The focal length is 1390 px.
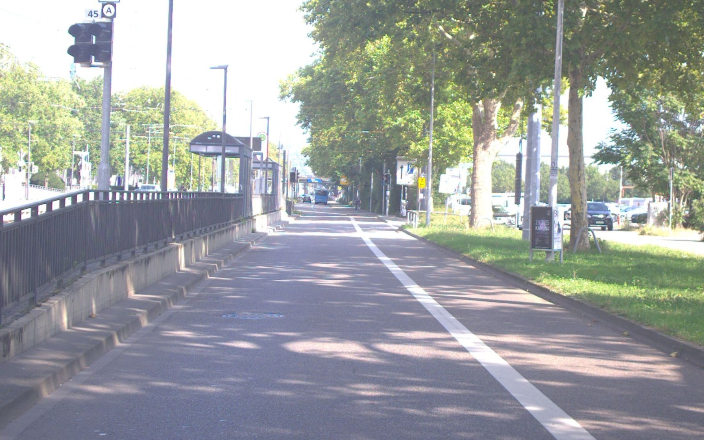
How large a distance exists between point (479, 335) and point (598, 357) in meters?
2.12

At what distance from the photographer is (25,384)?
10.1 metres

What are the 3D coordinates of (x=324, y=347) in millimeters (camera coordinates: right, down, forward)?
(-270, 1257, 13897)

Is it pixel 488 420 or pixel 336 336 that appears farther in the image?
pixel 336 336

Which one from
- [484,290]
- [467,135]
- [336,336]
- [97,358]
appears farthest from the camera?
[467,135]

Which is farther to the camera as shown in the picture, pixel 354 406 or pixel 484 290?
pixel 484 290

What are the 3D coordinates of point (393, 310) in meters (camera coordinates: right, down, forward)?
(0.54, 1.18, 18.30)

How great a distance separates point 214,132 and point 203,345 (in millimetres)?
33345

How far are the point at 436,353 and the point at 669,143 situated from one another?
217ft

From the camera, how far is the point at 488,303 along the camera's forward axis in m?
19.7

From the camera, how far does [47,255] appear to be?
13.0 metres

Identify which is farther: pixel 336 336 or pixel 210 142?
pixel 210 142

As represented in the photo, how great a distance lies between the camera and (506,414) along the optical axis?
9.65 meters

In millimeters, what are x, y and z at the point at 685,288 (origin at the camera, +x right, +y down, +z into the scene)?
(4913, 1000, 20584)

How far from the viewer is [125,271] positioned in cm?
1709

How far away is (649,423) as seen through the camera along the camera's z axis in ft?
31.0

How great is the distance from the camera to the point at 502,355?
13.4 m

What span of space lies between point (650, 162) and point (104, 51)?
61927mm

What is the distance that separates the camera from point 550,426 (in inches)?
359

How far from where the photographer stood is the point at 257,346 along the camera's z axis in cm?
1377

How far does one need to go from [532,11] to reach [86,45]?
15735mm

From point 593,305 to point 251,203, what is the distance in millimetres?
26933

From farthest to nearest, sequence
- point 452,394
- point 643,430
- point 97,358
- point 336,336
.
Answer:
point 336,336, point 97,358, point 452,394, point 643,430
